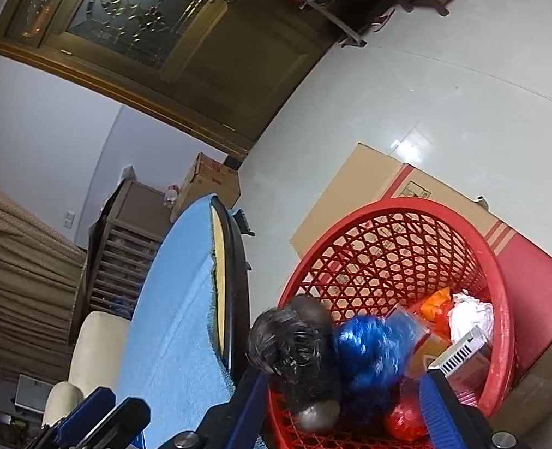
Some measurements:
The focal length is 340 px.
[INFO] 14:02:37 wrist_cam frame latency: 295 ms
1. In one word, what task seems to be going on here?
Sorting
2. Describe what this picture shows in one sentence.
A tilted view of a room shows a red plastic basket with crumpled bags and packaging in it, next to a surface covered in blue cloth, with cardboard on a shiny pale floor.
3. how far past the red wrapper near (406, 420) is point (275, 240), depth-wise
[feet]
about 4.8 feet
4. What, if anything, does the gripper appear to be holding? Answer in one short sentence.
The gripper does not appear to be holding anything, as its fingers are spread apart.
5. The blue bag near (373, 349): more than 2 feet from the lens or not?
no
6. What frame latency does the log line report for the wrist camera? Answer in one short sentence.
The reported frame latency is 295 ms.
